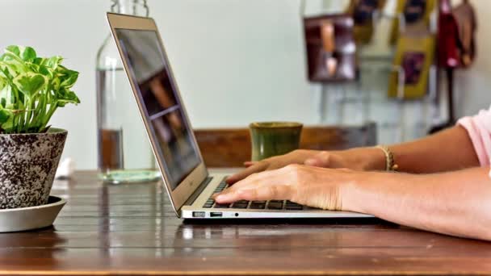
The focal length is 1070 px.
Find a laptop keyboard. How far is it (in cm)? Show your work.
Location: (252, 202)
Endpoints: (207, 200), (303, 207)
Apparent size = √((303 - 207)² + (207 - 200)²) = 96 px
True size ≈ 10.6 cm
Depth = focal length · true size / apparent size = 1070 · 10.6 / 96 = 118.1 cm
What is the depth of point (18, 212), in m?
1.111
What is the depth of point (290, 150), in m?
1.380
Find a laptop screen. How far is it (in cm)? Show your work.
Location: (159, 102)
Endpoints: (135, 31), (185, 176)
Apparent size = √((185 - 135)² + (176 - 31)²) = 153 px
True size ≈ 18.3 cm
Depth = focal length · true size / apparent size = 1070 · 18.3 / 153 = 128.0 cm
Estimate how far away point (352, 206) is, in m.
1.142
